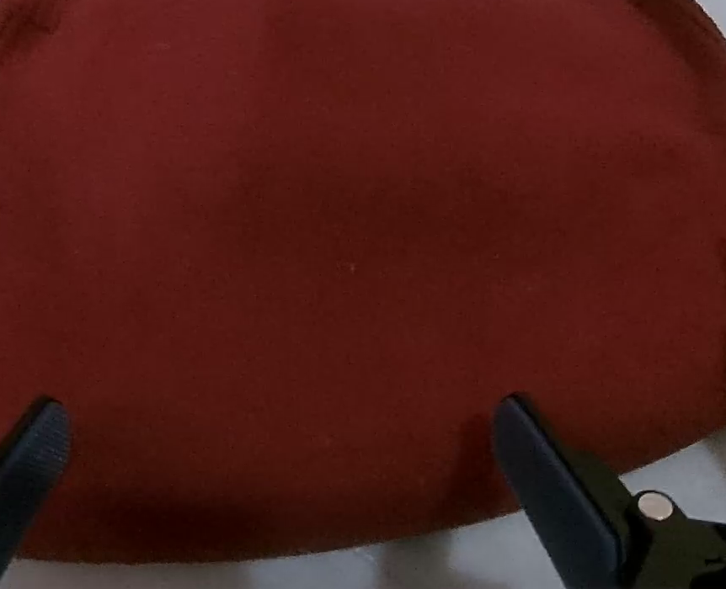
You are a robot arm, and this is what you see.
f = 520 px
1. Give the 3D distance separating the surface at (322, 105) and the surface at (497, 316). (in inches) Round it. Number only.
3
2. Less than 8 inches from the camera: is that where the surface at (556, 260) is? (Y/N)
Y
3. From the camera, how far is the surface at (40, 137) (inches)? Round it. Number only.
6
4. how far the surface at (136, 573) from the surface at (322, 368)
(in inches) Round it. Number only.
3
